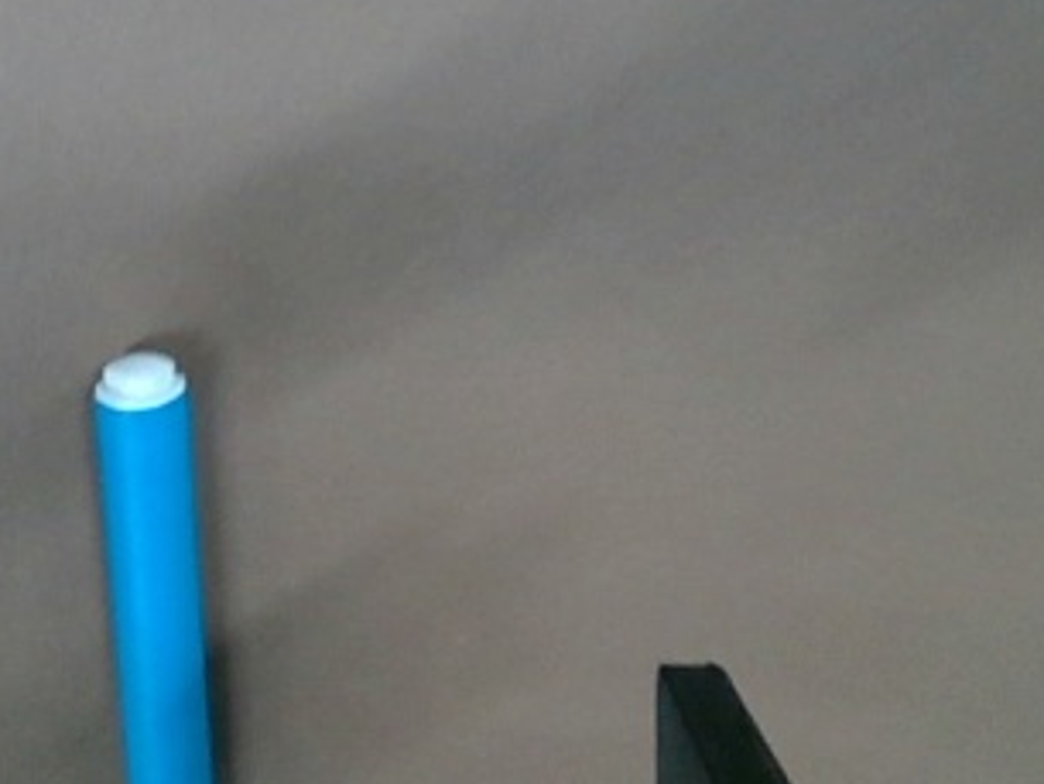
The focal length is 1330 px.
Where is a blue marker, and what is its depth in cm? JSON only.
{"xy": [148, 446], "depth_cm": 22.2}
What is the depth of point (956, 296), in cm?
24.8
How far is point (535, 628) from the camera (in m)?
0.254
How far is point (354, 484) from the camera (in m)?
0.242
